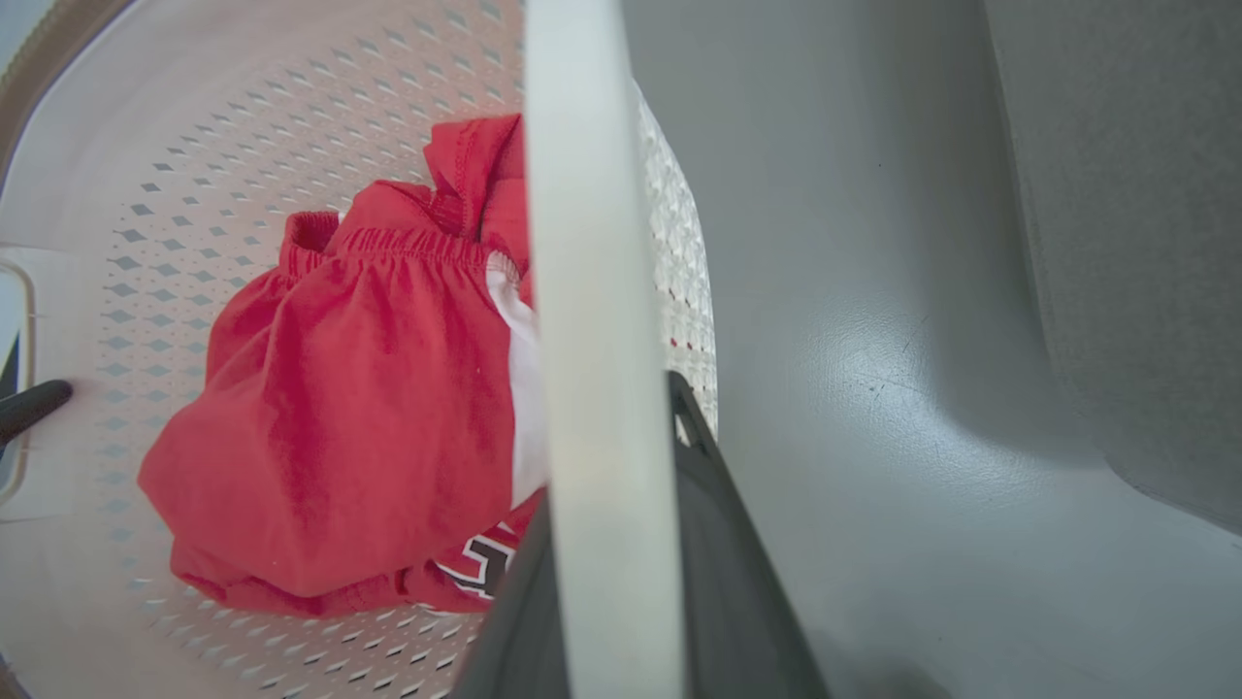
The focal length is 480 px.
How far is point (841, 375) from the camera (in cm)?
17.5
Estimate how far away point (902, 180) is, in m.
0.171
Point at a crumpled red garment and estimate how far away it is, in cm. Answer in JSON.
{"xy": [359, 417], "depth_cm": 13.6}
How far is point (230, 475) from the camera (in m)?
0.139
